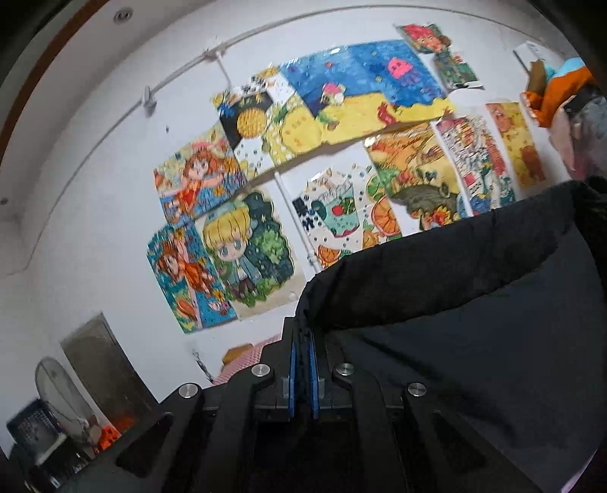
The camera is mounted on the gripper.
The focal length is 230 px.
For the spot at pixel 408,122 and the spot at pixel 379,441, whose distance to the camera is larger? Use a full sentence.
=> Of the spot at pixel 408,122 and the spot at pixel 379,441, the one with the larger depth is the spot at pixel 408,122.
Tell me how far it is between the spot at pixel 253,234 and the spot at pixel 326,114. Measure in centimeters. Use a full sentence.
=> Measured in 3D, the distance from the spot at pixel 253,234 to the spot at pixel 326,114 is 42.2 cm.
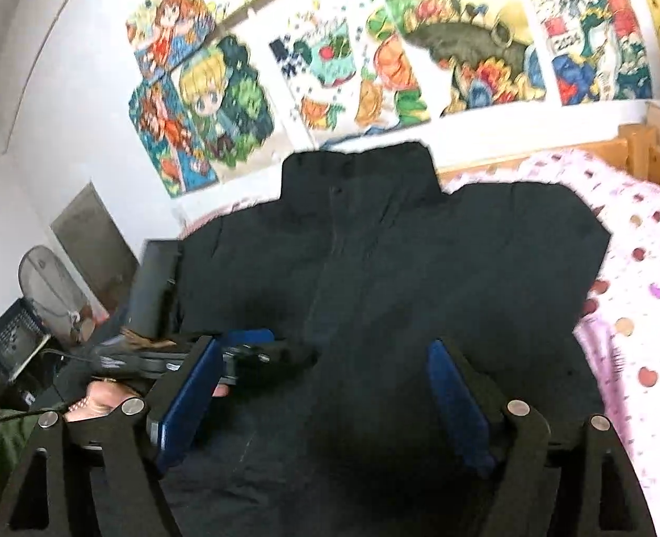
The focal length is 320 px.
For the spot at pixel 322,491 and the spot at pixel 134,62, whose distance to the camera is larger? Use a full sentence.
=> Of the spot at pixel 322,491 and the spot at pixel 134,62, the one with the larger depth is the spot at pixel 134,62.
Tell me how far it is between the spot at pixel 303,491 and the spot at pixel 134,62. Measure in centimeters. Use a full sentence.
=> Measured in 3D, the distance from the spot at pixel 303,491 to the spot at pixel 134,62 is 104.3 cm.
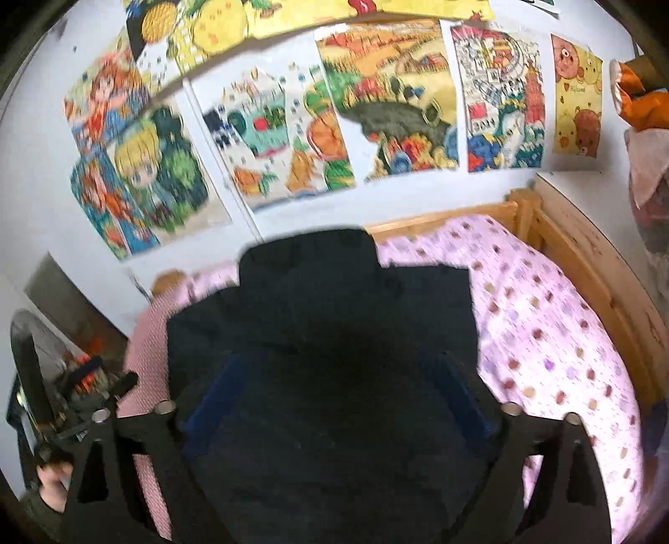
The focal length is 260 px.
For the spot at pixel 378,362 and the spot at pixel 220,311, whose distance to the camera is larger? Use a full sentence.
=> Of the spot at pixel 378,362 and the spot at pixel 220,311, the one with the larger depth is the spot at pixel 220,311.
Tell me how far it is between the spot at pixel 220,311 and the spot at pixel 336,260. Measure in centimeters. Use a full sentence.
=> Measured in 3D, the distance from the spot at pixel 220,311 to the spot at pixel 336,260 is 21.6 cm.
